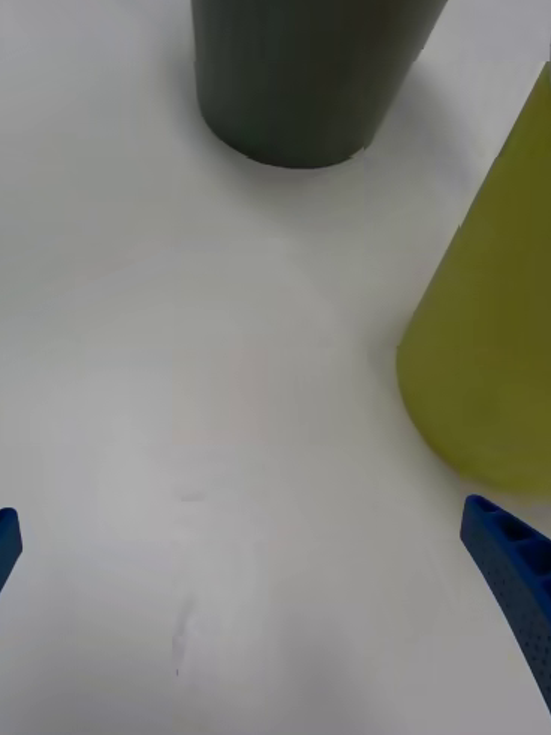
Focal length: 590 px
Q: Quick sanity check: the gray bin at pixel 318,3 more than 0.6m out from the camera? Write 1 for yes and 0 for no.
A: 0
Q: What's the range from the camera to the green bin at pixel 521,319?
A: 0.254m
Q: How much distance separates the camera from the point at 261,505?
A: 0.343m
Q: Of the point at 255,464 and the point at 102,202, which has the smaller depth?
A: the point at 255,464
